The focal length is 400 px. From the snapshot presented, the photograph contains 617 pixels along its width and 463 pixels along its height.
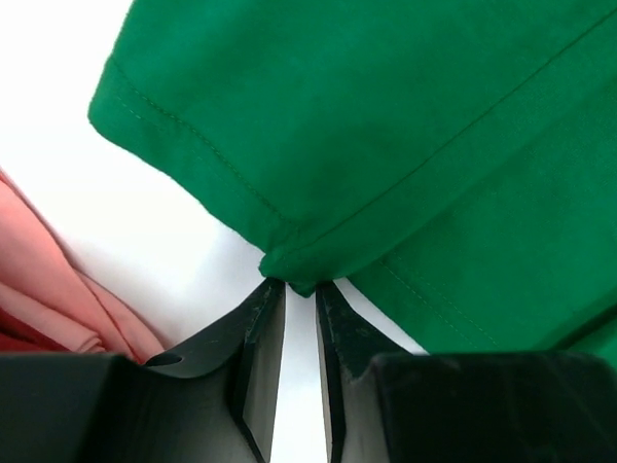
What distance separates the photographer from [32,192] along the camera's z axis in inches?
6.78

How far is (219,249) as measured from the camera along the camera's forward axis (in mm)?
156

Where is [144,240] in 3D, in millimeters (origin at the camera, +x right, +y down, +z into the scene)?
(-67, 4, 165)

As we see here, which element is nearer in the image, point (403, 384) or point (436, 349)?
point (403, 384)

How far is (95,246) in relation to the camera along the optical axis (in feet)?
0.57

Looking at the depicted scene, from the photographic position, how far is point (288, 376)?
0.18m

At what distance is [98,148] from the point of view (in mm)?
151

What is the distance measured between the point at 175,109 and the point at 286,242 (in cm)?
5.5

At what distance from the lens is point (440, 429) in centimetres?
3.7

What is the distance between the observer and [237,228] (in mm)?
143

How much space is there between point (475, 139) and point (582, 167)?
0.03m

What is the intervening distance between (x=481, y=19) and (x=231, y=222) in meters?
0.10

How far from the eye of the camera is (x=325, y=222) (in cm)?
13.1

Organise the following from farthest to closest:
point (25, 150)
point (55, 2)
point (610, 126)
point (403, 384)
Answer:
1. point (25, 150)
2. point (55, 2)
3. point (610, 126)
4. point (403, 384)

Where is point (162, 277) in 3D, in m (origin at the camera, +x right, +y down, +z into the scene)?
(-0.062, 0.020, 0.172)

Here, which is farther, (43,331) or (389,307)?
(43,331)

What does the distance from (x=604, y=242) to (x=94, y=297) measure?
197 mm
